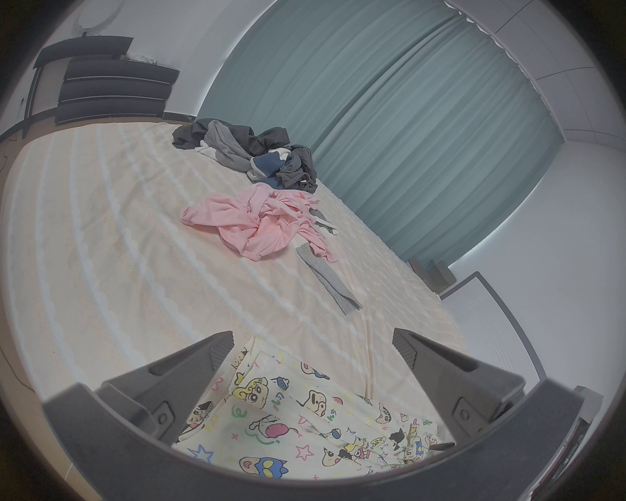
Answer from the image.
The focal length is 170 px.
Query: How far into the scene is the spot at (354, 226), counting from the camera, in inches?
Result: 38.7
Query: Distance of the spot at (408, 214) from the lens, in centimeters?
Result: 137.2
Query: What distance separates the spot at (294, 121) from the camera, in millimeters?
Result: 1286
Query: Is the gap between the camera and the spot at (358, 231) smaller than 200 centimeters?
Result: Yes
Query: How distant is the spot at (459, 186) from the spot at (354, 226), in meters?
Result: 1.106
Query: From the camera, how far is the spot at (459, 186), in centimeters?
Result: 111.4
